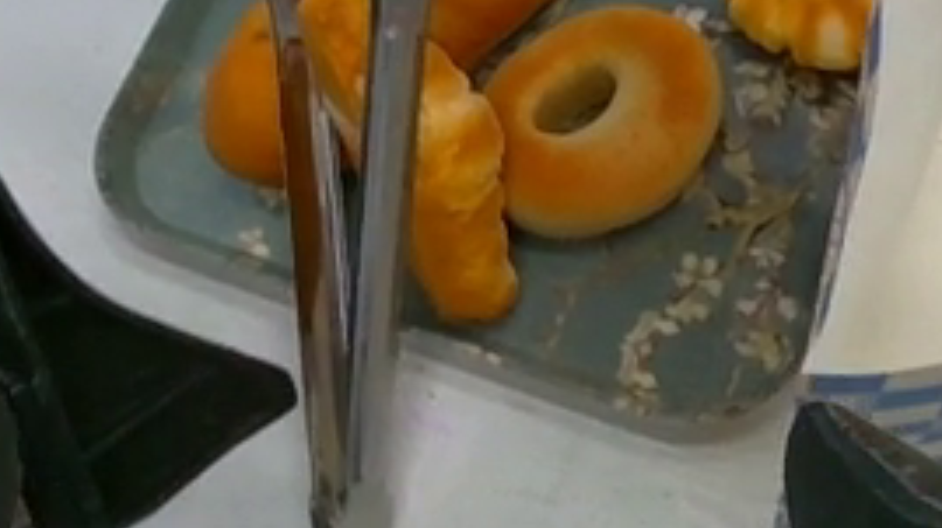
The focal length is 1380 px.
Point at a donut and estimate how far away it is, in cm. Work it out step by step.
Location: (611, 103)
Endpoints: (591, 13), (626, 224)
Apparent size = sqrt((626 - 591)^2 + (224 - 13)^2) = 214 px
True size: about 8.3 cm
Distance from the camera = focal length * true size / apparent size = 1380 * 8.3 / 214 = 53.5 cm
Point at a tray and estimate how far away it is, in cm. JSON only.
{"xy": [667, 323], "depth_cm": 50.9}
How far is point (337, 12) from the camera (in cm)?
46.6
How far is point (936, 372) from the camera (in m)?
0.214
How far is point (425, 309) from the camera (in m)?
0.528
